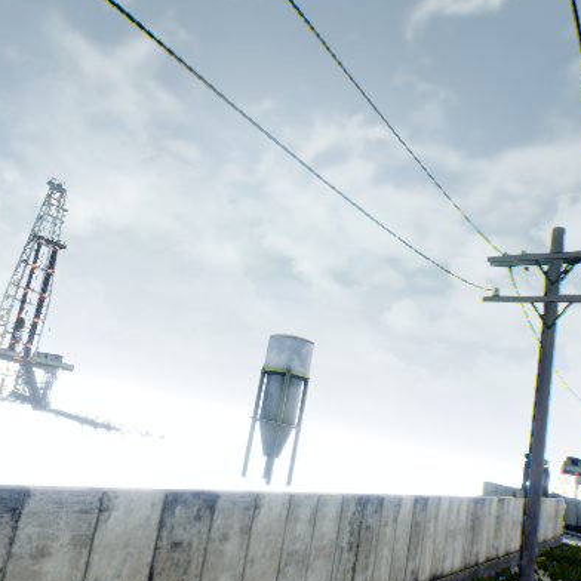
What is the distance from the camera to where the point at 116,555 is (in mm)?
6473

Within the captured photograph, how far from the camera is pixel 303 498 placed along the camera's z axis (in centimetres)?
1052

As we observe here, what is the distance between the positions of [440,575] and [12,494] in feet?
57.4

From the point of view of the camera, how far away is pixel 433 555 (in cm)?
1720

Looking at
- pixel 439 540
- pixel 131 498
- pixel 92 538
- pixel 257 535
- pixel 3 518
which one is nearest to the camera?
pixel 3 518

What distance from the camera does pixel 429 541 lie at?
55.3 ft

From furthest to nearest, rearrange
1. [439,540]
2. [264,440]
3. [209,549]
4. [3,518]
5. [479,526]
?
[264,440] > [479,526] > [439,540] > [209,549] > [3,518]

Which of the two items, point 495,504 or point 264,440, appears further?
point 264,440

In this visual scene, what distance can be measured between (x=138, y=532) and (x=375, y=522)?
8.67 m

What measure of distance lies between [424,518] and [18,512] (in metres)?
14.6

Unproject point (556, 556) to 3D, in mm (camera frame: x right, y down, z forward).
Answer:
(17263, 18021, 32874)

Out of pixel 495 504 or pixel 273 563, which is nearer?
pixel 273 563

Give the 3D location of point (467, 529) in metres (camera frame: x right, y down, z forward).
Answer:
(7.25, 10.30, 20.42)

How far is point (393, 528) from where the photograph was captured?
14455 millimetres

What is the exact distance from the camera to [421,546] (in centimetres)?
1629

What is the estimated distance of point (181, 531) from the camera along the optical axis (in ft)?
24.7

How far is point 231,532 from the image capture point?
856 centimetres

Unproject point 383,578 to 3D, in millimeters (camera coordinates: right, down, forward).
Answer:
(2638, 8664, 13857)

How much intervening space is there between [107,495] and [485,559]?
2224 centimetres

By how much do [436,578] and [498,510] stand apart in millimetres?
8615

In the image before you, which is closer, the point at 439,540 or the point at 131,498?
the point at 131,498

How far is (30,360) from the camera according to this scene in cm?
6936

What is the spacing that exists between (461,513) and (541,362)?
1325 centimetres
